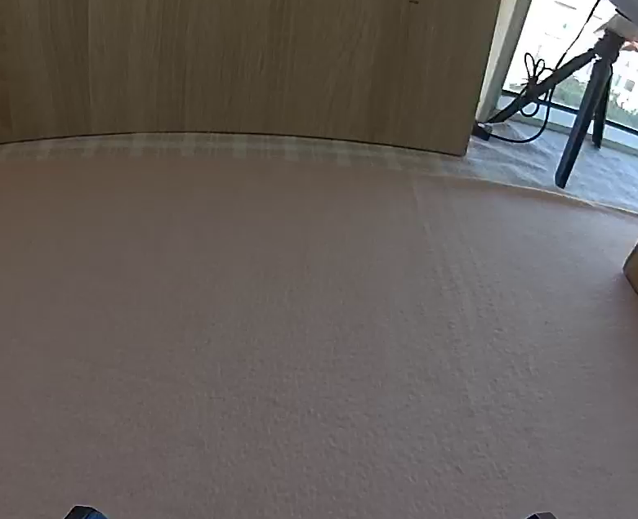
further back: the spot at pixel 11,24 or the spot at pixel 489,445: the spot at pixel 11,24
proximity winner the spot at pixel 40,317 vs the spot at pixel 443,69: the spot at pixel 40,317
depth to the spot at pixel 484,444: 26.4 cm
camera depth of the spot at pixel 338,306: 32.8 cm
